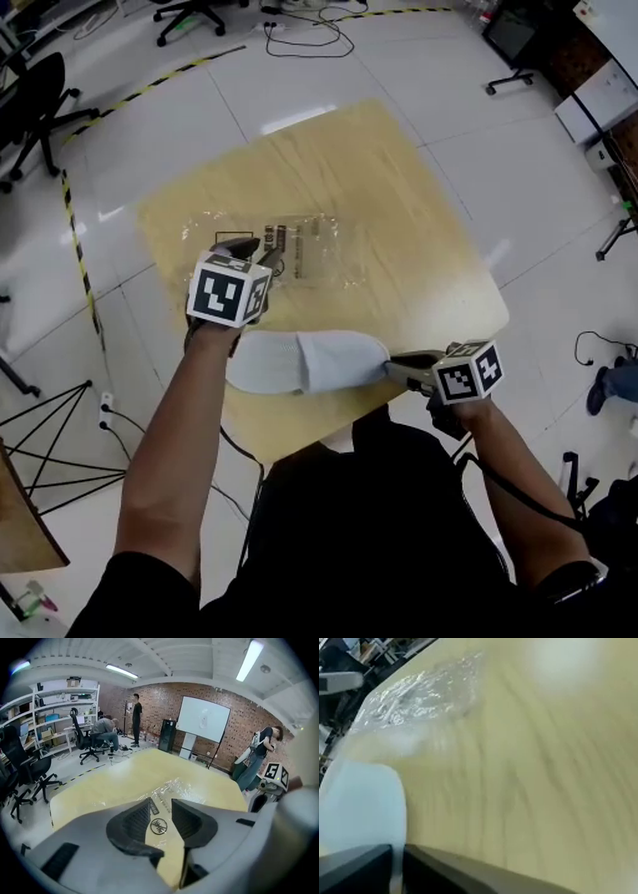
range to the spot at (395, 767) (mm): 223
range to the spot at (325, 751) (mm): 2600
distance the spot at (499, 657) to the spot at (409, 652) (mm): 3405
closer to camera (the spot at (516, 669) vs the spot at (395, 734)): spot at (516, 669)
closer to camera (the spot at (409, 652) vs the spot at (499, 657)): spot at (499, 657)
